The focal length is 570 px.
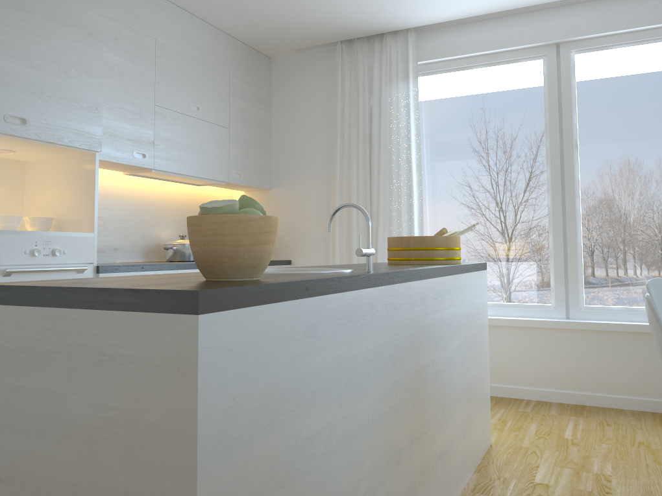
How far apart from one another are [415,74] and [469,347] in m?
2.42

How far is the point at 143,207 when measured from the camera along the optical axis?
4.10 meters

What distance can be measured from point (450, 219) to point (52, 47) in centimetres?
285

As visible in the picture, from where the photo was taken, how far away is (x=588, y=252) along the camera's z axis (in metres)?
3.90

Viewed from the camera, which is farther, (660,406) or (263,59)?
(263,59)

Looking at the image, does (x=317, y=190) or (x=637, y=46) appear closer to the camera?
(x=637, y=46)

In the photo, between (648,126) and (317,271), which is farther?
(648,126)

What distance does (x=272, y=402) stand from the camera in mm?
1142

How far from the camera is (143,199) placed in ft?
13.4

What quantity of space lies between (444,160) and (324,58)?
4.39 ft

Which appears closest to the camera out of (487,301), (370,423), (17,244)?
(370,423)

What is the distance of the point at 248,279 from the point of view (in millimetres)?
1262

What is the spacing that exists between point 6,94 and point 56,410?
1.99m

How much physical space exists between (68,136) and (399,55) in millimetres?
2538

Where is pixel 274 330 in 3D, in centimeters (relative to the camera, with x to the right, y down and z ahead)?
(-11, 16, 115)

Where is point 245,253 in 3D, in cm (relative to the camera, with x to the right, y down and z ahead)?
(-18, 1, 123)

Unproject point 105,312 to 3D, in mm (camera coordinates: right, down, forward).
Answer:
(-400, 115, 1029)

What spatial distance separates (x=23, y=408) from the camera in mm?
1121

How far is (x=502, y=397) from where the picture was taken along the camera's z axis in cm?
405

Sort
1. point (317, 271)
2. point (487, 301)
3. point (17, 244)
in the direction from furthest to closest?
1. point (487, 301)
2. point (17, 244)
3. point (317, 271)

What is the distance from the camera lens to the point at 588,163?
3.89 m

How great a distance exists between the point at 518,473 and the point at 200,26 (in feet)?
11.3

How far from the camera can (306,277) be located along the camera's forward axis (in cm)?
138
